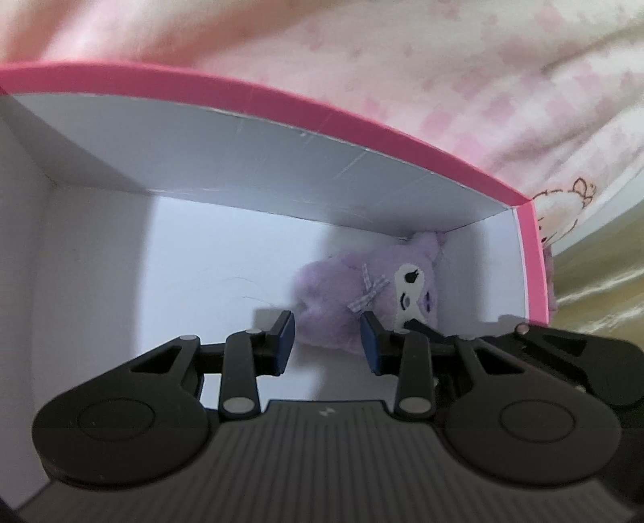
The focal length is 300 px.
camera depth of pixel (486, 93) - 0.120 m.
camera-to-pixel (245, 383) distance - 0.071 m.
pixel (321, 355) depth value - 0.180 m.
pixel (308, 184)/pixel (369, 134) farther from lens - Pixel (308, 184).
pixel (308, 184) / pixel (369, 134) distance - 0.048 m.
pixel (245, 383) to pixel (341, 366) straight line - 0.123 m.
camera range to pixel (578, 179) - 0.173 m.
